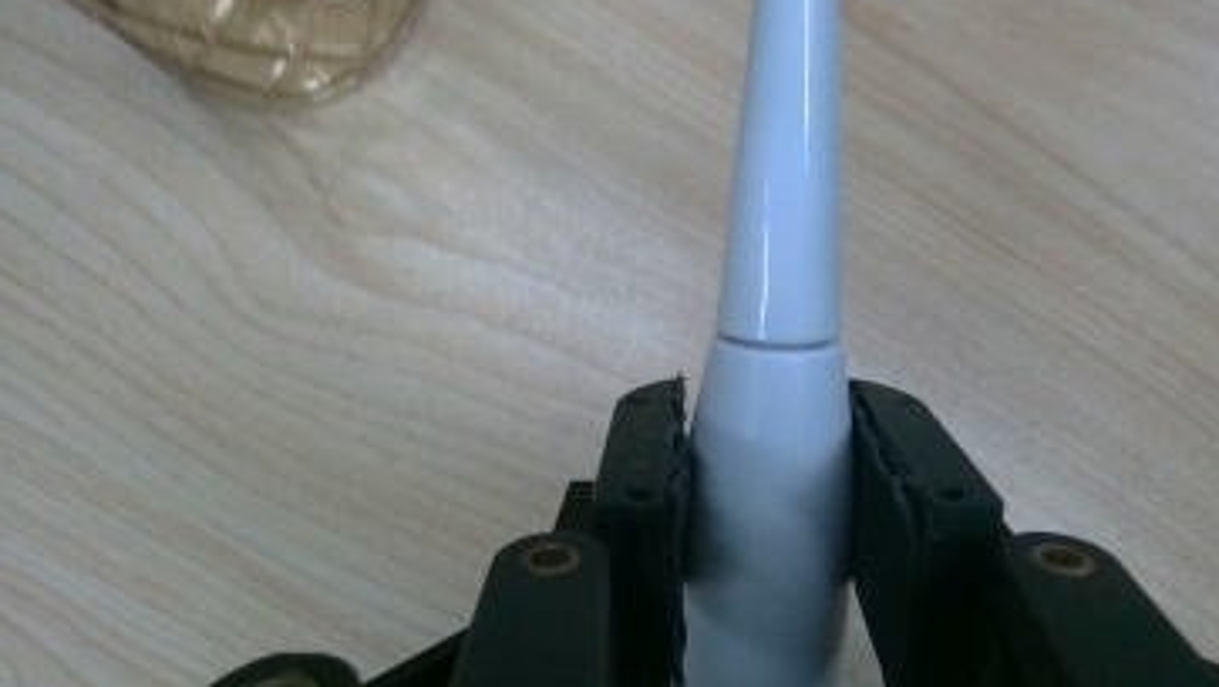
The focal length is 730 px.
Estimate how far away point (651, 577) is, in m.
0.08
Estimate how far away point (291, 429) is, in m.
0.16
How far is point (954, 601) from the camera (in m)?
0.07
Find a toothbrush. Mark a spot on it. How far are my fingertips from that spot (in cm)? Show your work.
Where the fingertips would meet: at (760, 436), depth ~ 11.2 cm
Toothbrush: at (766, 564), depth ~ 8.8 cm
Forward = object depth - fingertip depth = 8.8 - 11.2 = -2.4 cm
Right of the fingertips ~ -0.1 cm
Down from the fingertips ~ 1.4 cm
Total distance = sqrt(forward**2 + right**2 + down**2) = sqrt((-2.4)**2 + (-0.1)**2 + 1.4**2) = 2.8 cm
